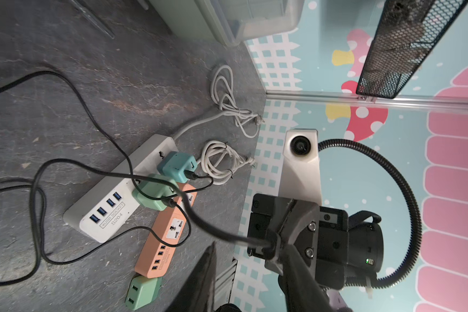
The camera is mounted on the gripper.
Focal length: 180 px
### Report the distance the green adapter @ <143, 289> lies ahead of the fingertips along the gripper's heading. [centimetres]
around 11.2 centimetres

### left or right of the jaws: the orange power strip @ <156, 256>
left

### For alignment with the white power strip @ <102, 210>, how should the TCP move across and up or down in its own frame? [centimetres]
left by 17.9 centimetres, down by 6.5 centimetres

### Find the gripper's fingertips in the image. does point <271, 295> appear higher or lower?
lower

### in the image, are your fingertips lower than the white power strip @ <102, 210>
yes

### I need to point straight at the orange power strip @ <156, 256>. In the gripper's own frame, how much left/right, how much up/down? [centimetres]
left by 15.8 centimetres, down by 19.2 centimetres

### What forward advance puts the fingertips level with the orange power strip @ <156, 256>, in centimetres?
around 14.0 centimetres

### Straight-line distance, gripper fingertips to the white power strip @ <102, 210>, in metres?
around 0.218 metres

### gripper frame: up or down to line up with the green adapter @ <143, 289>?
down

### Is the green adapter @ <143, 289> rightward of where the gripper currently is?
no

